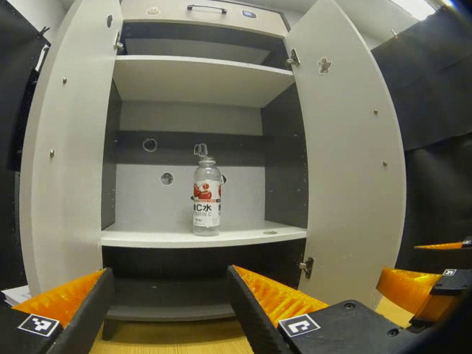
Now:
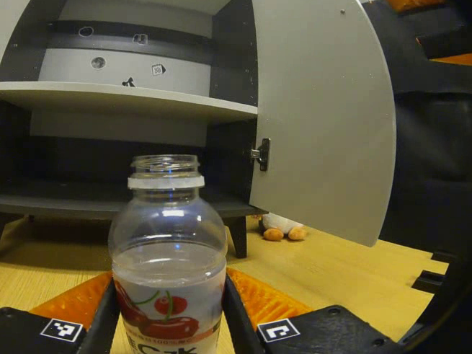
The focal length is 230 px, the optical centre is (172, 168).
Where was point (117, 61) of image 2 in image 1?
[183, 176]
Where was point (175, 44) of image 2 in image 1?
[231, 150]
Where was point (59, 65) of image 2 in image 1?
[132, 185]
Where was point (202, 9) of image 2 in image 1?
[250, 105]
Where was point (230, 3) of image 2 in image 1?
[277, 98]
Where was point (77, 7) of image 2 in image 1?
[133, 113]
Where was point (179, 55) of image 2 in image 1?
[236, 161]
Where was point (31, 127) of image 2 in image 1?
hidden
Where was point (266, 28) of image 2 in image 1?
[315, 155]
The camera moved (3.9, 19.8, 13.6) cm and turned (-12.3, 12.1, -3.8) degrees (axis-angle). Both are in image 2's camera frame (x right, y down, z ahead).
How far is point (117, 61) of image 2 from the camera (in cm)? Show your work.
Same point in image 1: (183, 176)
Lens distortion: too large to triangulate
Depth ≈ 55.2 cm
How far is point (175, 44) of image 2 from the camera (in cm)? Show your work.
Same point in image 1: (231, 150)
Lens distortion: too large to triangulate
Depth ≈ 58.8 cm
